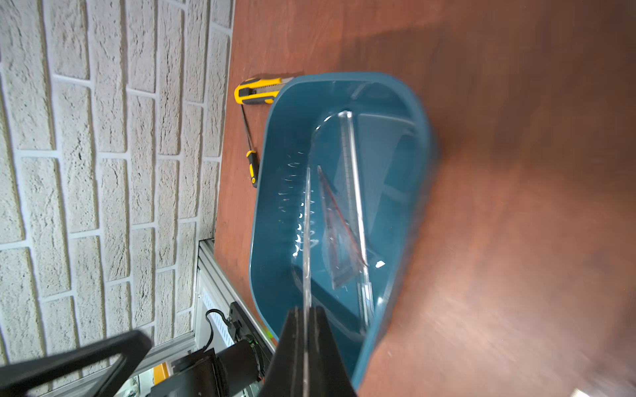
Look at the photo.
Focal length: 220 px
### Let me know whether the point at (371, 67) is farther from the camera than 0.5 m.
Nope.

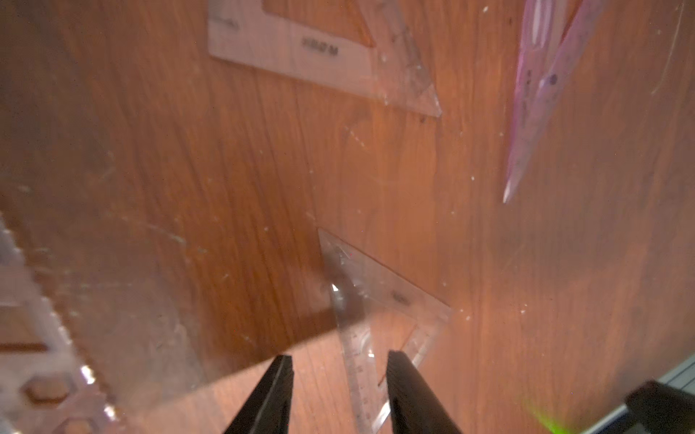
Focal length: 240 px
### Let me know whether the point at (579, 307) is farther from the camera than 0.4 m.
Nope.

